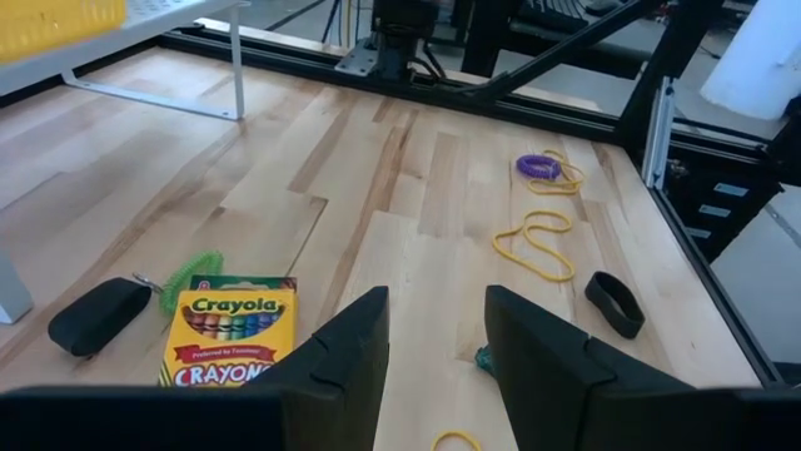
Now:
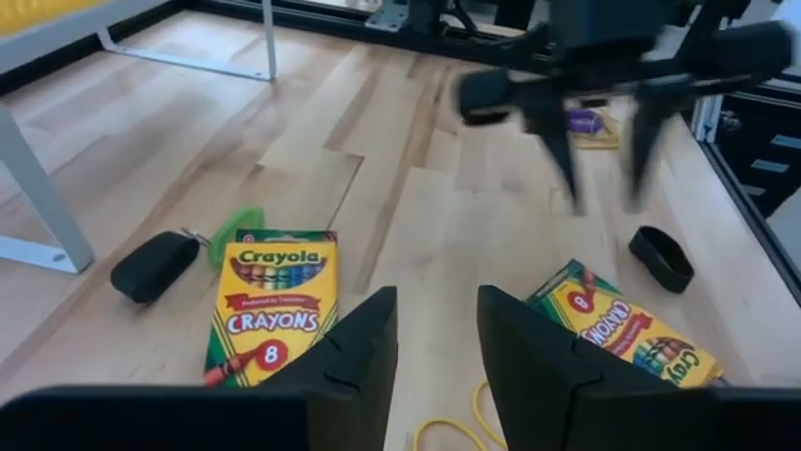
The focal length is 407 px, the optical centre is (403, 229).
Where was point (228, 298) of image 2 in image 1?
[177, 350]
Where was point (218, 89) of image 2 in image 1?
[183, 128]
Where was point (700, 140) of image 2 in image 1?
[649, 187]
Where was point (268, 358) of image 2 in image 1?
hidden
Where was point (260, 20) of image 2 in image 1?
[230, 60]
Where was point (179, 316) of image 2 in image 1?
[124, 369]
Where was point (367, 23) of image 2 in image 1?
[337, 66]
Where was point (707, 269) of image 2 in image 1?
[657, 314]
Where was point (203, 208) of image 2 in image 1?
[158, 252]
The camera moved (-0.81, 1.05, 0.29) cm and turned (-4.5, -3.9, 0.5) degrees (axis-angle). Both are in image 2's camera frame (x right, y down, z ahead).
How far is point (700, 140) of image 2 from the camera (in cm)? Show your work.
Same point in image 1: (649, 187)
Lens distortion: small
With the camera's turn undone = (649, 187) rotated by (4.5, 3.9, -0.5) degrees = (691, 149)
Disparity in x = 691 - 700 = -9 px, too small to triangulate
Depth by eye: about 47.9 cm
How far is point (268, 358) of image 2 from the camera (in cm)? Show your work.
Same point in image 1: hidden, so can't triangulate
Depth by eye: about 22.0 cm
